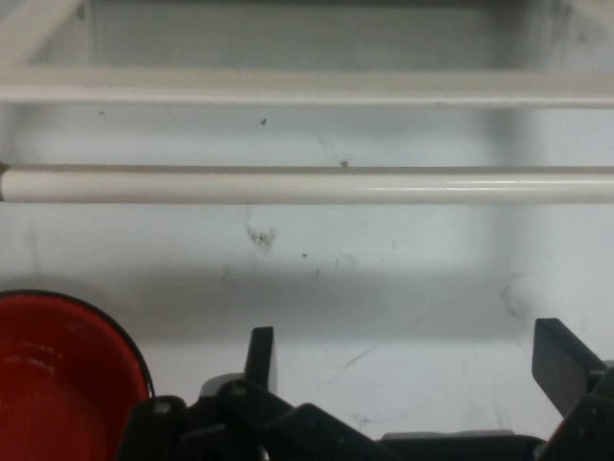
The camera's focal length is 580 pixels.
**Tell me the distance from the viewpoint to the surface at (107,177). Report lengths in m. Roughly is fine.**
roughly 0.28m

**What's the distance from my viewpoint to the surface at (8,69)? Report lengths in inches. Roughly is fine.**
roughly 11in

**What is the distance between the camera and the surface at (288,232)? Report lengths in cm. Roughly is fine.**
roughly 41cm

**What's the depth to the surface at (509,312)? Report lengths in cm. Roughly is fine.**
roughly 39cm

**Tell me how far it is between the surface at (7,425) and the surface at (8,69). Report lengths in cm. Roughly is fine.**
roughly 20cm

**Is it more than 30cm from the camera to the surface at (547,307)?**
yes

